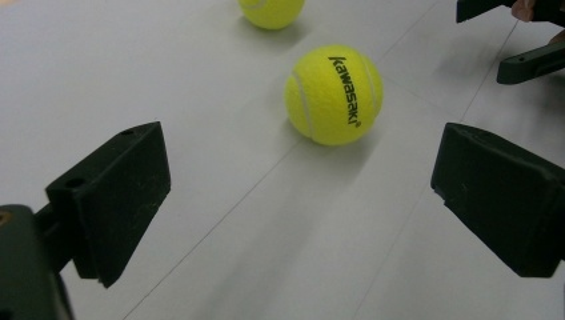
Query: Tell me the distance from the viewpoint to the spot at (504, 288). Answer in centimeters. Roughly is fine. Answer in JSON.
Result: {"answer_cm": 17}
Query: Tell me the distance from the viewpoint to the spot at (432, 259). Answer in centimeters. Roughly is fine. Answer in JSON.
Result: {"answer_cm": 18}
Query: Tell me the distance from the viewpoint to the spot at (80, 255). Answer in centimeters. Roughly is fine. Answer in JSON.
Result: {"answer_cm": 6}
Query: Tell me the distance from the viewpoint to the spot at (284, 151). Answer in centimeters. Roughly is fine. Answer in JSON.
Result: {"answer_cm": 21}
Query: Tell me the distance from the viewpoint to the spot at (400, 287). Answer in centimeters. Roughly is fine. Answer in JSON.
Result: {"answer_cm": 17}
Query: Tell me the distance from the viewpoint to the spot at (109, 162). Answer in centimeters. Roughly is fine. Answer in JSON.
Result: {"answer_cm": 7}
